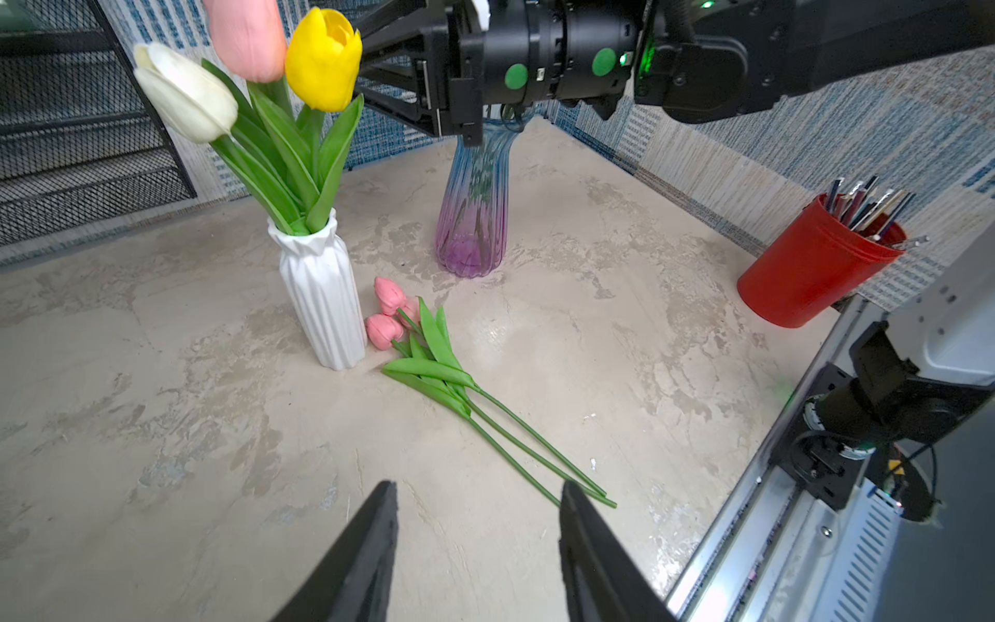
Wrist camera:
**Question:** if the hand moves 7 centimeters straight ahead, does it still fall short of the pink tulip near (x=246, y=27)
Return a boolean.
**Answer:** true

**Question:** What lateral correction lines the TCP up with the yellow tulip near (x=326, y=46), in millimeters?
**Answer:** left: 73 millimeters

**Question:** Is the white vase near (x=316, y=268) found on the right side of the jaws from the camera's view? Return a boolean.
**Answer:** false

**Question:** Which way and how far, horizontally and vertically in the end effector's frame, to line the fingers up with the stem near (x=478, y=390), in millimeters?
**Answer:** left: 3 millimeters, down: 166 millimeters

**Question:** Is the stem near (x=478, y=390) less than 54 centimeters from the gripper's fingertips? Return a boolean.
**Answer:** true

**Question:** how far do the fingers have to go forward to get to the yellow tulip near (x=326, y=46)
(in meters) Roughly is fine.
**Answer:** 0.13 meters

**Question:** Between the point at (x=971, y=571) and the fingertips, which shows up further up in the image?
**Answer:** the fingertips

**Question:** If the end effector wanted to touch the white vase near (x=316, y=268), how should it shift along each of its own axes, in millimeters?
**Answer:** left: 137 millimeters, down: 20 millimeters, forward: 208 millimeters

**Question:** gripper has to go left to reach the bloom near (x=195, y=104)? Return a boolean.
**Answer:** true

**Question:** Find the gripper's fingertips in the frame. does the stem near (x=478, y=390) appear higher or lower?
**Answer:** higher

